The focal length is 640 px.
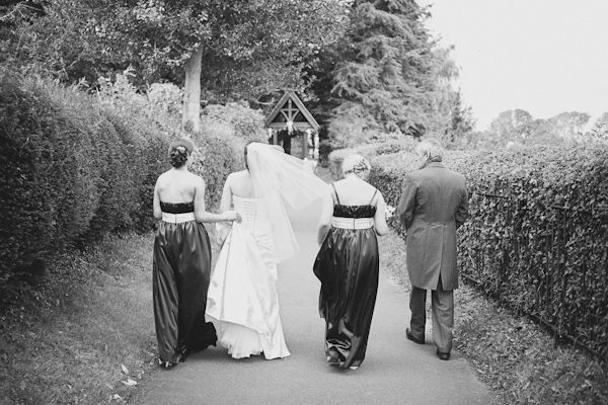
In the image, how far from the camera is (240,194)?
683 cm

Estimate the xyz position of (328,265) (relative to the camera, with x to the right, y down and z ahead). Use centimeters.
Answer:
(25, 63, 645)

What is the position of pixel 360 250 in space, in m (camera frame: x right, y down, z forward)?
(0.55, 0.47, 6.30)

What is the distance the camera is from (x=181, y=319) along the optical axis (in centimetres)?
646

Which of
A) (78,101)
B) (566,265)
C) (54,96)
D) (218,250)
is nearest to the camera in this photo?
(566,265)

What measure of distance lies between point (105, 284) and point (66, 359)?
2749 mm

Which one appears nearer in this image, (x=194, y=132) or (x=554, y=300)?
(x=554, y=300)

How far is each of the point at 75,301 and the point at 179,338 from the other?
1380mm

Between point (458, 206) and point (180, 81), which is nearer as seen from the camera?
point (458, 206)

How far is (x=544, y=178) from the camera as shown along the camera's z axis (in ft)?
19.7

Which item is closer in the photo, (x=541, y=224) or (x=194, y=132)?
(x=541, y=224)

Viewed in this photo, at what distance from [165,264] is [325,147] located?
1799 inches

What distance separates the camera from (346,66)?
4831cm

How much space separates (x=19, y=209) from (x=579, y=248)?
470 centimetres

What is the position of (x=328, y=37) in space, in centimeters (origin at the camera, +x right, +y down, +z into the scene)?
(94, -621, 2423)

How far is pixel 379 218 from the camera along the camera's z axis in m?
6.39

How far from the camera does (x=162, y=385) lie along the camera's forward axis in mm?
5707

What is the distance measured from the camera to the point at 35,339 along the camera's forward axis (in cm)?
569

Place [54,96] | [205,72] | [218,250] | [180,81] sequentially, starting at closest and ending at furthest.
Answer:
[54,96] → [218,250] → [205,72] → [180,81]

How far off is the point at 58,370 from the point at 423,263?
3.73 metres

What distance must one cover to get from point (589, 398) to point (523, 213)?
2448 millimetres

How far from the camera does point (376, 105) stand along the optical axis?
47750 mm

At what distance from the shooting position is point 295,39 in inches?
896
